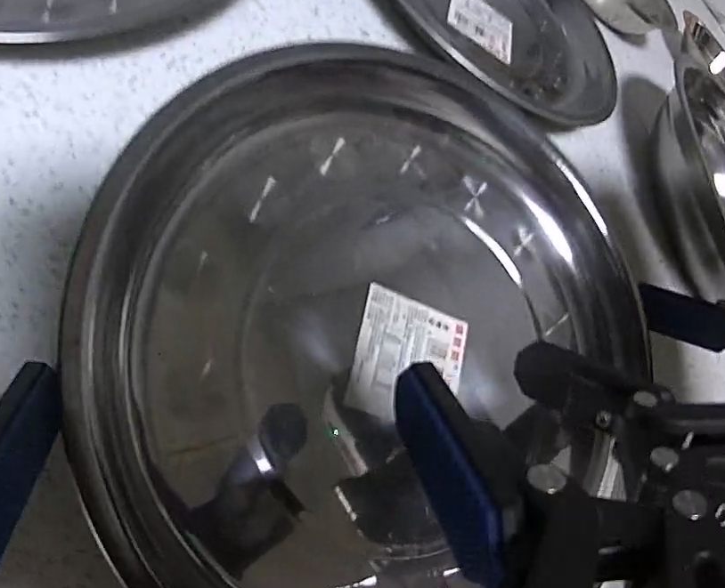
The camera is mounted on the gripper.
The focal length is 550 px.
Checking: how far is the surface at x=166, y=23 from my camera right now (mm)?
Answer: about 164 millimetres
From the camera, how far is the surface at x=54, y=402 (mm)?
Answer: about 101 millimetres
Find the distance between the surface at x=222, y=505 and the camera. I need it in mm.
Answer: about 125 millimetres
